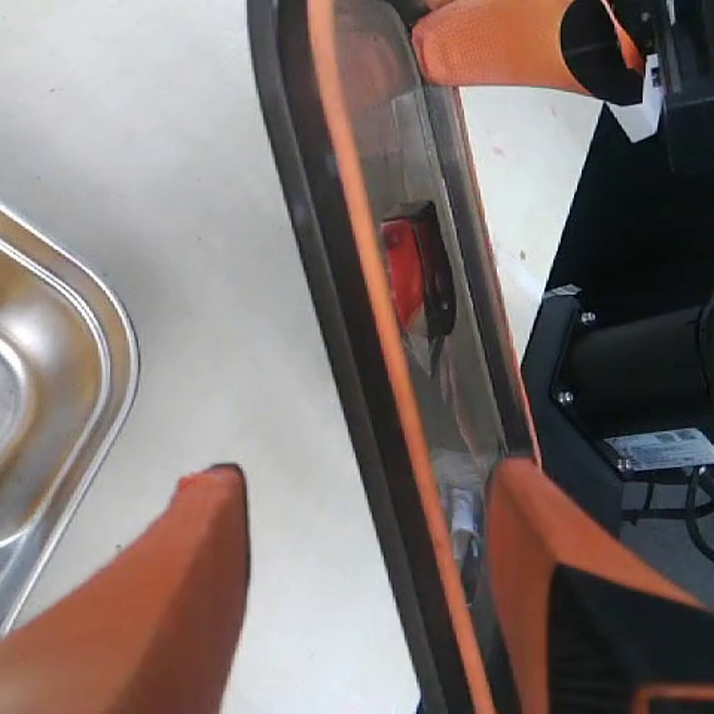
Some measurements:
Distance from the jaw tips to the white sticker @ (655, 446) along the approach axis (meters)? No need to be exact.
approximately 0.30 m
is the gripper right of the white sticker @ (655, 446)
no
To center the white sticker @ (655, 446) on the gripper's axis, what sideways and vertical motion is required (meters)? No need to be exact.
right 0.18 m / down 0.16 m
